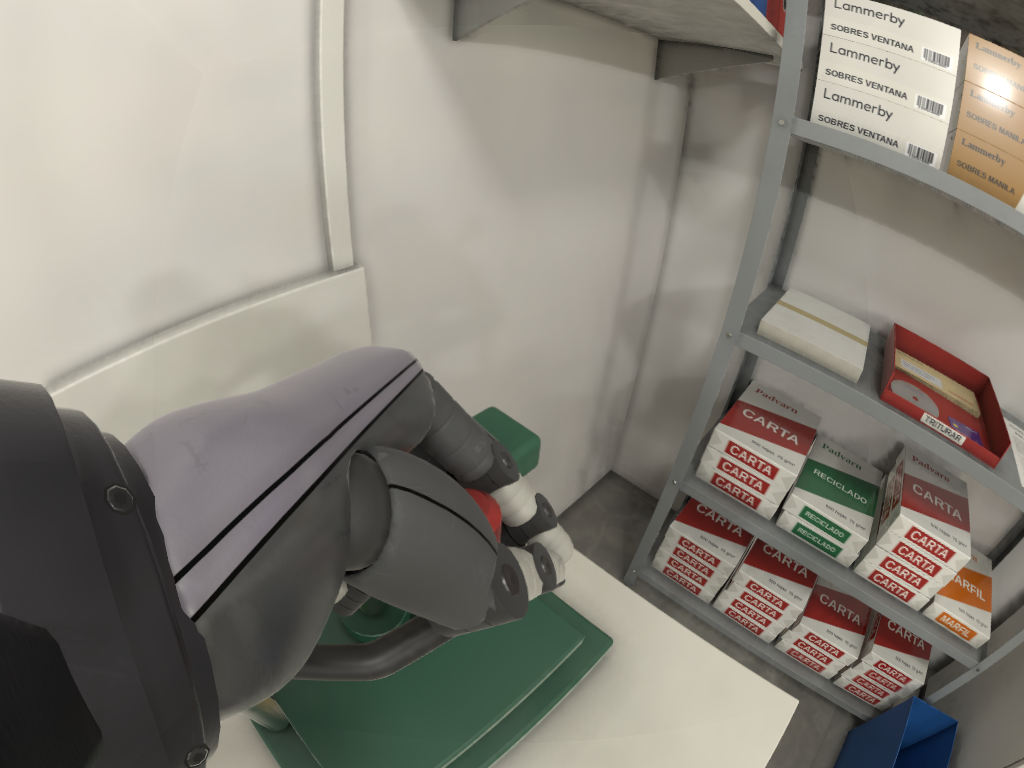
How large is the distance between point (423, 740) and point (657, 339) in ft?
4.20

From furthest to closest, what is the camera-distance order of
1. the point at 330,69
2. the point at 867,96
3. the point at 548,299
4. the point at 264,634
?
the point at 548,299, the point at 867,96, the point at 330,69, the point at 264,634

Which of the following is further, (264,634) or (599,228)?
(599,228)

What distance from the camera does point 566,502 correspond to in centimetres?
152.1

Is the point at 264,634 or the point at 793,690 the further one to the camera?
the point at 793,690

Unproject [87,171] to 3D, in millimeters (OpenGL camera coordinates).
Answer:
(-399, 200, -263)

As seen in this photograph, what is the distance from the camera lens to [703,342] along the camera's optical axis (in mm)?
1233

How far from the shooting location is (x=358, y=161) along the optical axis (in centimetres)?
48.7

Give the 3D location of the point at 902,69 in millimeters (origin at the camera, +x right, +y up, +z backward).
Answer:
(642, 517, -423)

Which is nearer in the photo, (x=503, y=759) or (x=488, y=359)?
(x=503, y=759)

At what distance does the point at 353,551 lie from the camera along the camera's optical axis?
2.77 inches

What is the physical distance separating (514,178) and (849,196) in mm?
777

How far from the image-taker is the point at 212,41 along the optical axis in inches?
11.42

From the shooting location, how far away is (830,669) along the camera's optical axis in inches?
34.37

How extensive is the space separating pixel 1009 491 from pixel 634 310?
1030 millimetres

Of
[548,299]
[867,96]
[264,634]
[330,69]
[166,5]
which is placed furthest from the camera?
[548,299]

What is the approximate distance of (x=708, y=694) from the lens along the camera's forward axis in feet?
1.04

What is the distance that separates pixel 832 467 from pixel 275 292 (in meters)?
1.17

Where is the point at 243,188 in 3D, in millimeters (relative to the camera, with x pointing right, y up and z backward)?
(-288, 210, -401)

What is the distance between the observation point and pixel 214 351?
43.2cm

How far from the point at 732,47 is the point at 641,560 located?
1.30 metres

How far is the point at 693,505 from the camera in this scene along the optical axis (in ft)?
3.92

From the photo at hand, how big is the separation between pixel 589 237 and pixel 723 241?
0.42m
